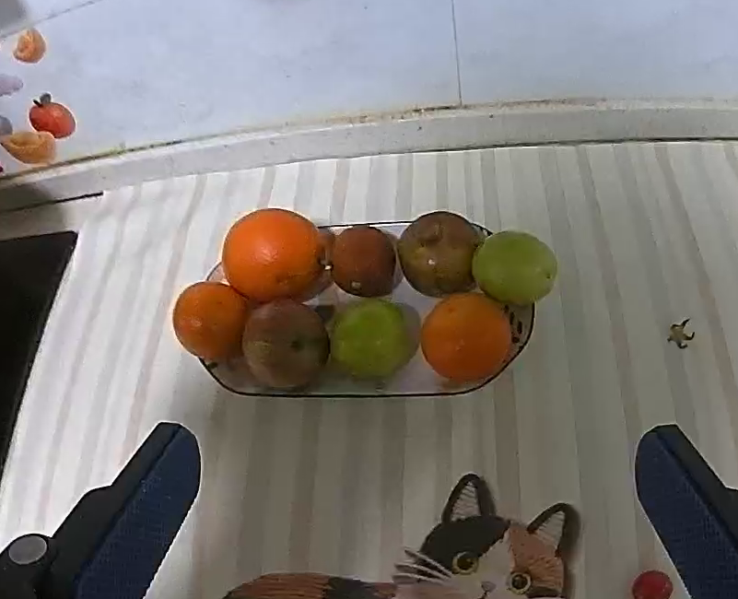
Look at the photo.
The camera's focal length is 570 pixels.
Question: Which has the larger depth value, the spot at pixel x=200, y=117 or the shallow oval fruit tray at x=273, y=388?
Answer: The spot at pixel x=200, y=117.

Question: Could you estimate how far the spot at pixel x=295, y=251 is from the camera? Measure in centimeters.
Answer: 43.5 centimeters.

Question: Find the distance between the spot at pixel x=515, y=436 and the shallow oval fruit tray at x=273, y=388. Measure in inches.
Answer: 7.2 inches.

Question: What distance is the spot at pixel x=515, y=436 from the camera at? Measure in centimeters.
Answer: 39.5 centimeters.

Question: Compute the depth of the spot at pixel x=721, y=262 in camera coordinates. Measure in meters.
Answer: 0.432 meters.

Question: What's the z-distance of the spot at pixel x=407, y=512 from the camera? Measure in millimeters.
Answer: 381 millimeters.

